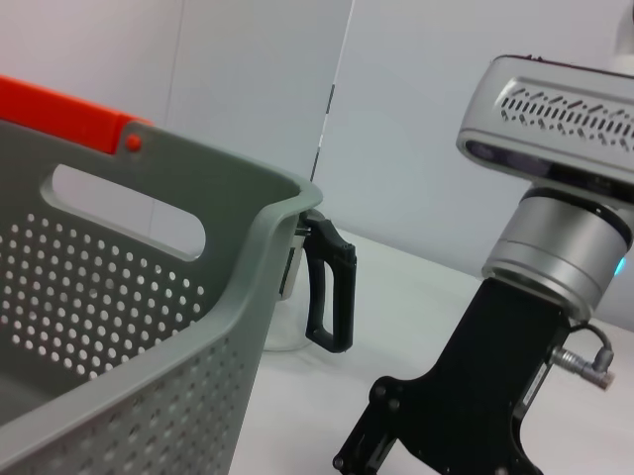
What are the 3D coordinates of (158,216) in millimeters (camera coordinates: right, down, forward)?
(-152, -25, 602)

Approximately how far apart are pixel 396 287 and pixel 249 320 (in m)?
0.501

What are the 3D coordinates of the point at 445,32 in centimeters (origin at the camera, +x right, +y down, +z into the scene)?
(17.9, -27.8, 80.6)

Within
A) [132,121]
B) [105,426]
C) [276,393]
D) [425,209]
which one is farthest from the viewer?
[425,209]

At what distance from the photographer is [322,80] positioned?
837 millimetres

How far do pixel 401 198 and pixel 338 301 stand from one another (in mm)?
421

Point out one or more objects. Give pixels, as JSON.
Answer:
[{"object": "black handle", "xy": [329, 296]}]

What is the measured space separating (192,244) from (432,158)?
1.204 ft

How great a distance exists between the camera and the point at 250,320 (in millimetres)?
242

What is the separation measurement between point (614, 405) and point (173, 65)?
51.3 cm

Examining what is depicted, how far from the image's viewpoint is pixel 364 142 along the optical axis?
87.6cm

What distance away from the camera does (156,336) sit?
1.106ft

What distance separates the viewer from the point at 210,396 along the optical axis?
0.761 feet

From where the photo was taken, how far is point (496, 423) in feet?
0.914

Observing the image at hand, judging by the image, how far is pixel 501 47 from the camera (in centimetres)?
78.7

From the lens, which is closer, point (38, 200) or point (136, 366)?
point (136, 366)

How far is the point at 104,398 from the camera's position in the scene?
154 mm
